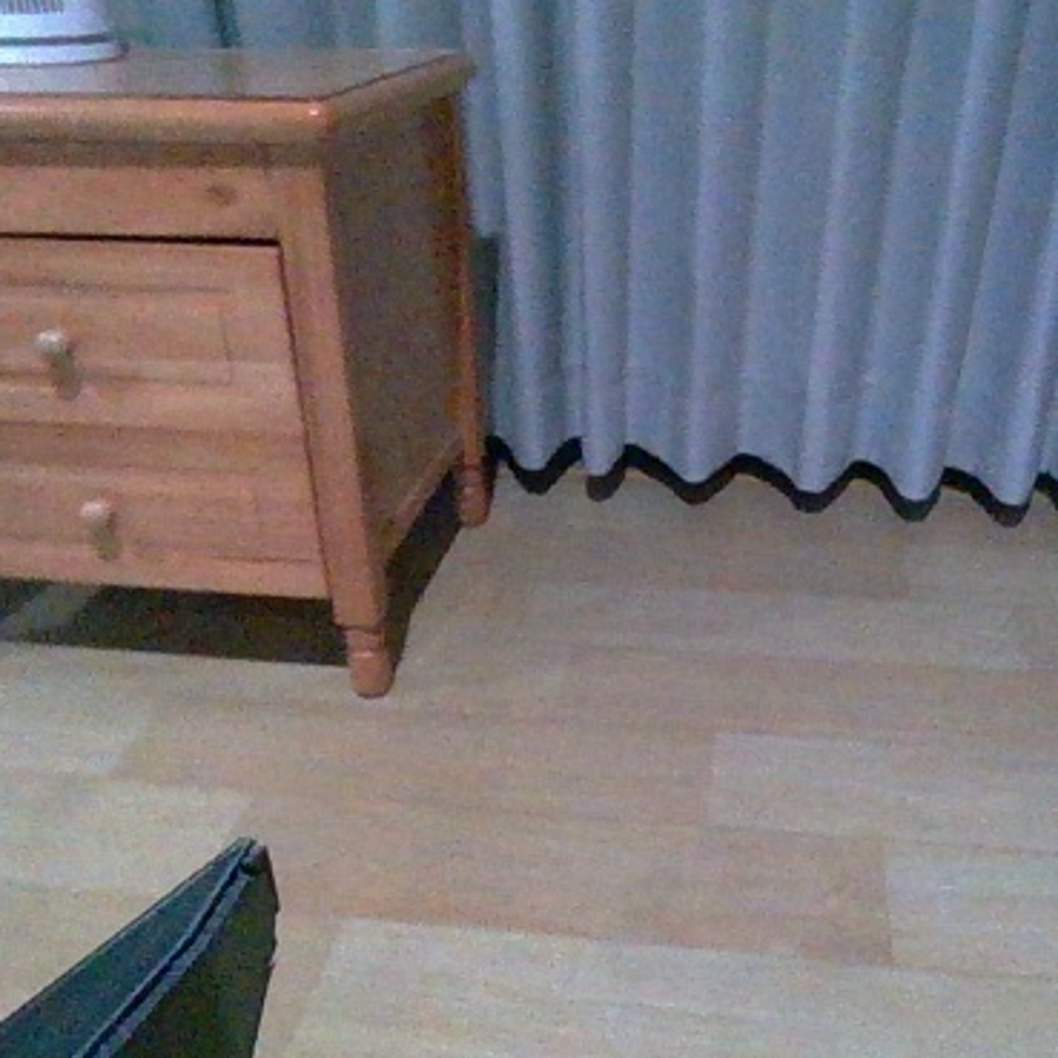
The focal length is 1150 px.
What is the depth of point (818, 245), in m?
1.173
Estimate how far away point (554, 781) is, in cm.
96.0
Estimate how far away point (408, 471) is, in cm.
102.4
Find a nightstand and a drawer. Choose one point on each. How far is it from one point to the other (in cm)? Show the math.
Nightstand: pixel (139, 308), depth ≈ 83.3 cm
Drawer: pixel (55, 331), depth ≈ 84.8 cm
Gap across the image ≈ 7.0 cm
Depth gap = 84.8 - 83.3 = 1.5 cm
Total distance = √(gap across the image² + depth gap²) = √(7.0² + 1.5²) = 7.2 cm
